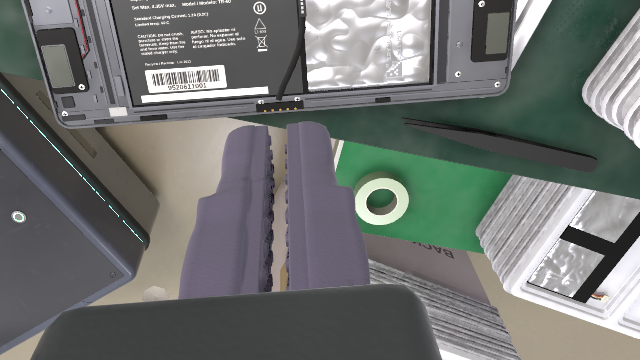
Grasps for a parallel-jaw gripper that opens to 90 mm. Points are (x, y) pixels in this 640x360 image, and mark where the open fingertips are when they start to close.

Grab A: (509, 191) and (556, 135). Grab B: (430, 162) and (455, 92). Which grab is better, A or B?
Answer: B

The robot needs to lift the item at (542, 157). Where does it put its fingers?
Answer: [[449, 164], [490, 103]]

